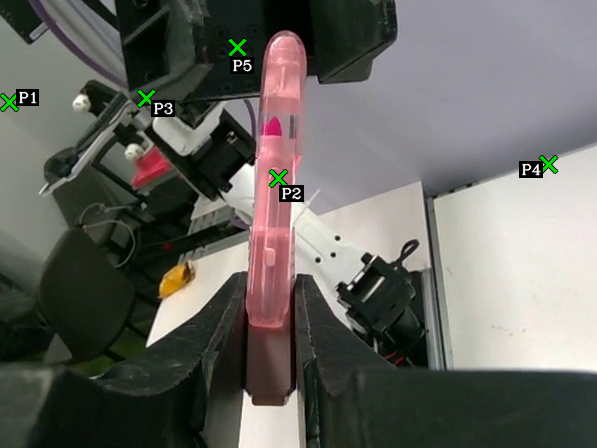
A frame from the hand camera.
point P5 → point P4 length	65 centimetres
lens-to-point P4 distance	71 centimetres
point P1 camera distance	257 centimetres
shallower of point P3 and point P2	point P2
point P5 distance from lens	20 centimetres
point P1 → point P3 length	290 centimetres
